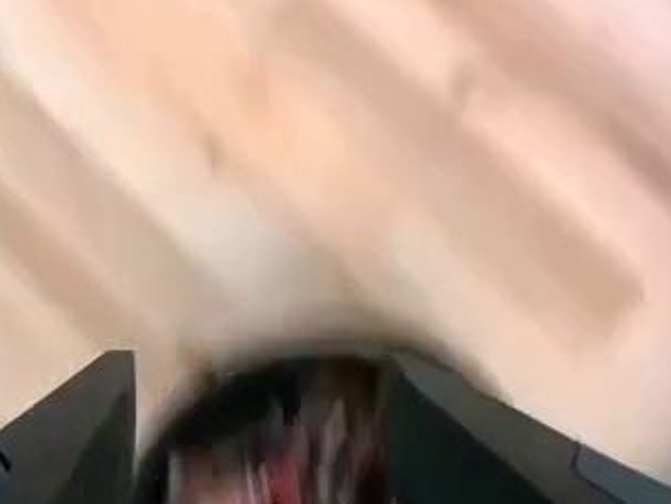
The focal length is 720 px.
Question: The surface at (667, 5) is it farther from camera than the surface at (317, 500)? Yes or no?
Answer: yes

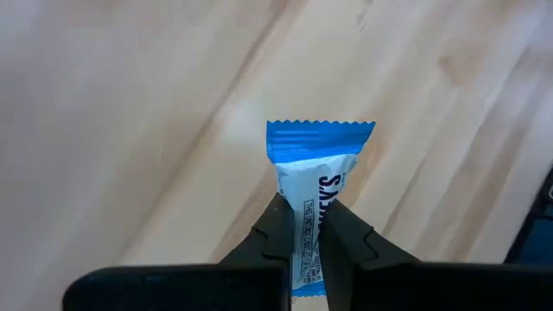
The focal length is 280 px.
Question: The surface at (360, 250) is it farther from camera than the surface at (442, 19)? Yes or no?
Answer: no

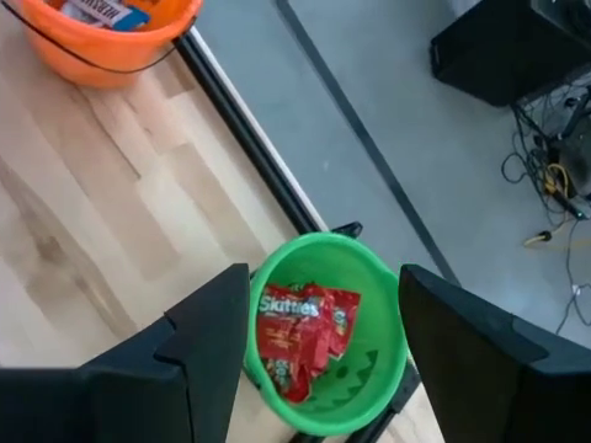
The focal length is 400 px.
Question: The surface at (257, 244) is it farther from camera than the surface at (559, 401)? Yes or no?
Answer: yes

